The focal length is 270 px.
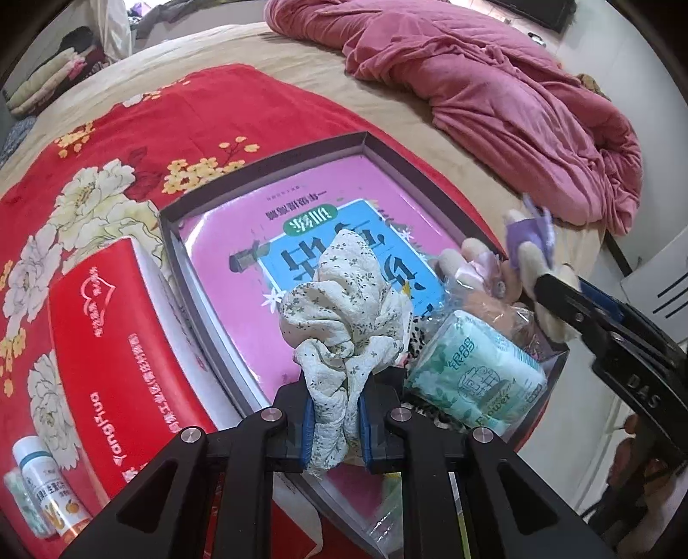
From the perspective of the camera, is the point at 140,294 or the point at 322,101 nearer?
the point at 140,294

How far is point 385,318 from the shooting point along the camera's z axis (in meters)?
0.110

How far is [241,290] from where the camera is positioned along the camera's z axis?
0.186m

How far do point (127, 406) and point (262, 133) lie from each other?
31.6 centimetres

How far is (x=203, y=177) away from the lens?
236 mm

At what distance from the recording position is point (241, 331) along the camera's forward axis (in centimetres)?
17.4

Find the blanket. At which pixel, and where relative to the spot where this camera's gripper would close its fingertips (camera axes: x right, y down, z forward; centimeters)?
(180, 115), offset (-24.2, -30.7, 15.2)

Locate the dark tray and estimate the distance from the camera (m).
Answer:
[206, 301], 0.178 m

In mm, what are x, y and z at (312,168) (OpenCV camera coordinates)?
(-27, -127, 246)

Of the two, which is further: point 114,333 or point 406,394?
point 406,394

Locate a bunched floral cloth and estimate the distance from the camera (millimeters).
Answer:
(344, 296), 99 millimeters

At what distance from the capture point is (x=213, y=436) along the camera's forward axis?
68 millimetres

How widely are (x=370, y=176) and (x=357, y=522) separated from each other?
298mm

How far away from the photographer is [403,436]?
69 millimetres

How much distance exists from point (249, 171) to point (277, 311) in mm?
131

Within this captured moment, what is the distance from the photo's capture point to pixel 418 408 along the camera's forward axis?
0.144 metres

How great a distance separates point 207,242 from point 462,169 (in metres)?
0.319

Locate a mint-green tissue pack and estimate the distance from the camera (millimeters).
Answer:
(473, 379), 124 millimeters

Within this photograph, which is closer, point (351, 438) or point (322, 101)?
point (351, 438)

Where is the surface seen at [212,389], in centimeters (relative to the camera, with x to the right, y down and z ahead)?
(-5.9, 4.4, 10.7)

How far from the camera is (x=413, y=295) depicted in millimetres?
201
